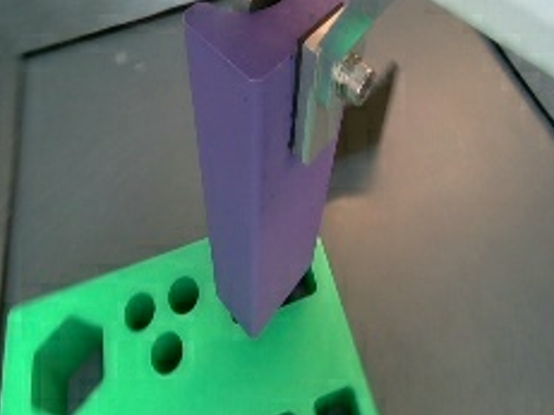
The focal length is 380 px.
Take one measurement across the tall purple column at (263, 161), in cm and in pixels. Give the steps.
True span ~ 14.8 cm
Endpoints: (263, 10), (263, 327)
Span in the image = 327 - 10 = 317 px
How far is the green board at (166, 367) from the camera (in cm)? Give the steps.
True span ~ 23.7 cm
Endpoints: (3, 367), (358, 367)
Span in the image = 358 - 3 = 355 px
Depth = focal length * true span / span in the image = 380 * 23.7 / 355 = 25.4 cm
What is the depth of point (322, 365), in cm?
24.1
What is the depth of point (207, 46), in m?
0.120
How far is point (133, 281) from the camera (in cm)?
27.3
